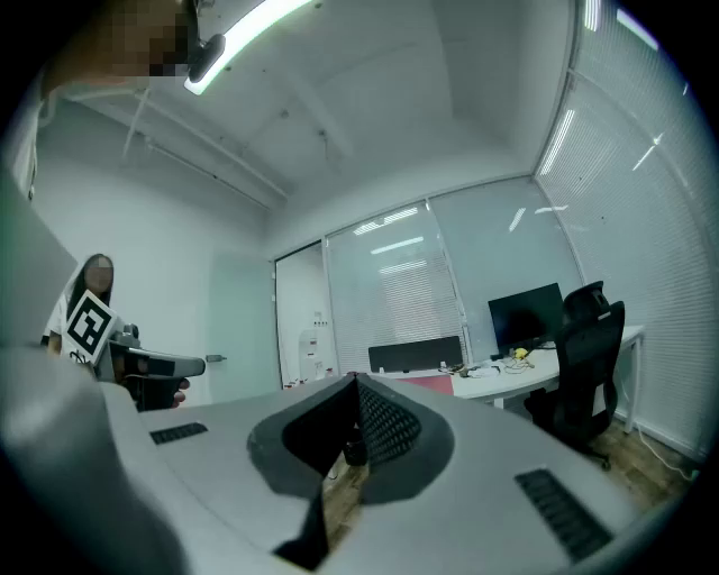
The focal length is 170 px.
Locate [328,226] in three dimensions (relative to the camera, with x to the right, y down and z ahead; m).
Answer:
(-0.373, -0.765, 1.949)

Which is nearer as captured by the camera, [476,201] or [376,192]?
[476,201]

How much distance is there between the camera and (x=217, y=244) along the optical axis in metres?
1.703

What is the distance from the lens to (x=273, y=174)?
205.0cm

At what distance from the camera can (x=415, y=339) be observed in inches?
54.24

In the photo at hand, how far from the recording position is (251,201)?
2215 mm

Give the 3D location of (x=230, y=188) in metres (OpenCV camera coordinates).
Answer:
(-1.834, -1.452, 1.855)

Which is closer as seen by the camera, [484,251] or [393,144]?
[484,251]

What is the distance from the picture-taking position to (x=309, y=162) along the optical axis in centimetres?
201.3

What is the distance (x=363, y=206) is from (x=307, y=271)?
3.529 feet

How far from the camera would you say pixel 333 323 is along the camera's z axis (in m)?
1.708

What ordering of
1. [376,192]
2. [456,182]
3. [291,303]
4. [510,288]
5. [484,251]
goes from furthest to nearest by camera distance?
[291,303], [376,192], [456,182], [484,251], [510,288]

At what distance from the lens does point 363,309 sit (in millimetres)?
1616

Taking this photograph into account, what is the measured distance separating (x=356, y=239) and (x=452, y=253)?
0.970 meters

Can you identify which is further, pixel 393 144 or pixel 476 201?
pixel 393 144

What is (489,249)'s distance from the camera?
4.047ft

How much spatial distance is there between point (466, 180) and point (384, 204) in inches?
35.69

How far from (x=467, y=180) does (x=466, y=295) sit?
1.195 meters

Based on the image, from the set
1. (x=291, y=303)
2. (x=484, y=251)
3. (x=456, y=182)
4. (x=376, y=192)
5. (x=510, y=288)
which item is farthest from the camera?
(x=291, y=303)

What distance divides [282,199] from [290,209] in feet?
1.297

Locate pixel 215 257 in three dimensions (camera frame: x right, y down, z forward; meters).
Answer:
(-1.654, -0.369, 1.580)

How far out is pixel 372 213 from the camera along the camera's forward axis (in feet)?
5.663

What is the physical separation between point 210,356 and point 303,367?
1391 mm
